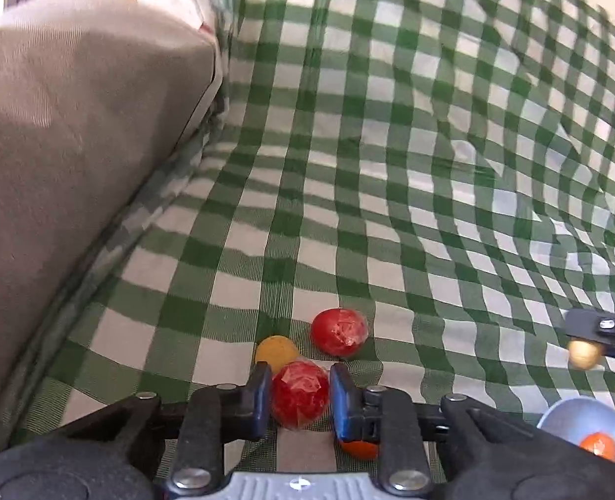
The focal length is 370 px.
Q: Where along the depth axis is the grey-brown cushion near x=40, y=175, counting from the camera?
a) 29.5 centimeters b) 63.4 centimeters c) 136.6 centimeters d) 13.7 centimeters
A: d
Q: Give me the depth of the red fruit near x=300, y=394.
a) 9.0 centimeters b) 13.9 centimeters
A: b
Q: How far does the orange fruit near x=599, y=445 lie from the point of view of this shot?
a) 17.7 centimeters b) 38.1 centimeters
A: a
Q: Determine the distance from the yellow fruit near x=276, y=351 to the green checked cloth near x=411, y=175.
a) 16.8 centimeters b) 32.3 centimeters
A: b
